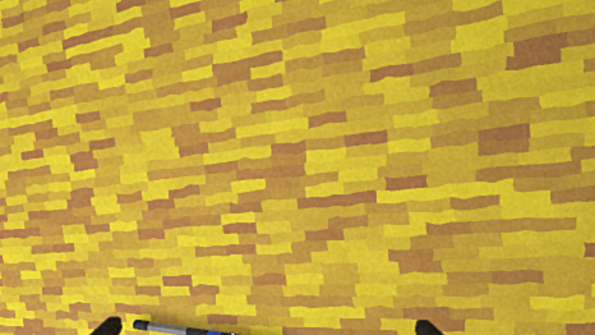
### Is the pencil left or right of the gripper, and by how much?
left: 5.2 cm

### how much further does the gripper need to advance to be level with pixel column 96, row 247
around 19.6 cm

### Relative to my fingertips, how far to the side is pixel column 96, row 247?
left: 16.7 cm

